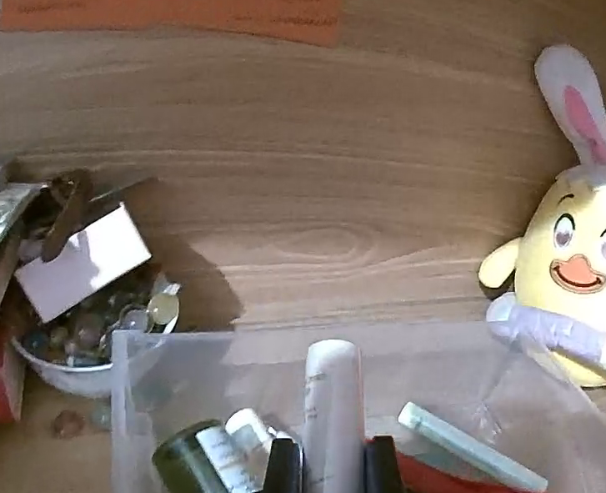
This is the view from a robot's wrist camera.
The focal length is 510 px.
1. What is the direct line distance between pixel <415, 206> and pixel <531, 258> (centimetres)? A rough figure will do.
about 11 centimetres
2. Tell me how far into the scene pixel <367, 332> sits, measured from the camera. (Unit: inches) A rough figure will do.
about 11 inches
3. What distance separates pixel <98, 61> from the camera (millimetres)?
about 281 millimetres
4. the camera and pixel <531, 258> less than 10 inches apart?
no
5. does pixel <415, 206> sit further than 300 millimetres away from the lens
yes
